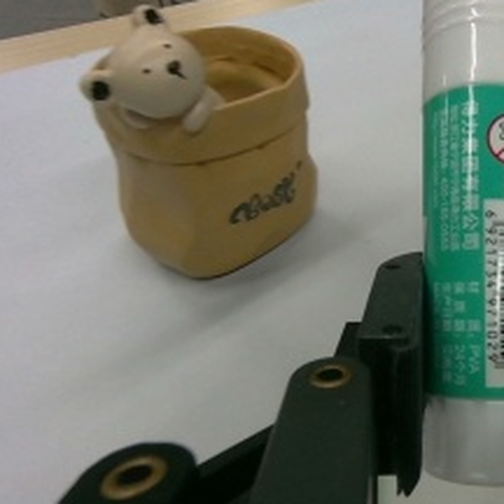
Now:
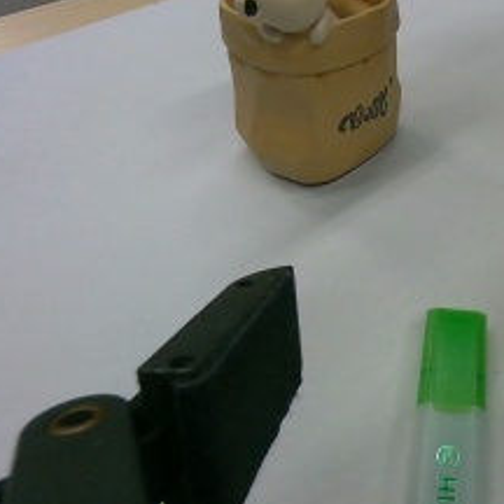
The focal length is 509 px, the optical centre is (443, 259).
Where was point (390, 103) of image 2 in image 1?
[300, 189]
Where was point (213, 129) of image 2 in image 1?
[105, 205]
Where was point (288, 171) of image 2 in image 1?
[173, 263]
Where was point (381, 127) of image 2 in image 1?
[288, 214]
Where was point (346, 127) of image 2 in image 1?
[239, 218]
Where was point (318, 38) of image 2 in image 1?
[194, 125]
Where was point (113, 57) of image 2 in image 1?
[10, 116]
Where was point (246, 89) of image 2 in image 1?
[123, 172]
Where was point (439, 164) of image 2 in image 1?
[356, 255]
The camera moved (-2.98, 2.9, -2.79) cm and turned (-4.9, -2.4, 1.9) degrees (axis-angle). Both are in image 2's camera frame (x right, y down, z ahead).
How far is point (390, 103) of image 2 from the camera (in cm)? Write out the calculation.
Match in image 1: (300, 189)
Lens distortion: small
Corrected for the turn = (300, 189) rotated by (4.9, 2.4, -1.9) degrees = (318, 150)
Parallax in x = 318 - 390 = -72 px
Pixels from centre = 318 - 443 = -125 px
Depth = (focal length · move right - pixels from centre · move ahead) / parallax = (509 · (-2.98) - (-125) · (-2.79)) / (-72) = (-1516.82 - 348.75) / (-72) = -1865.57 / (-72) = 25.9 cm
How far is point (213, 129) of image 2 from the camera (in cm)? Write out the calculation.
Match in image 1: (105, 205)
Lens distortion: small
Corrected for the turn = (105, 205) rotated by (4.9, 2.4, -1.9) degrees = (129, 173)
Parallax in x = 129 - 213 = -84 px
Pixels from centre = 129 - 443 = -314 px
Depth = (focal length · move right - pixels from centre · move ahead) / parallax = (509 · (-2.98) - (-314) · (-2.79)) / (-84) = (-1516.82 - 876.06) / (-84) = -2392.88 / (-84) = 28.5 cm
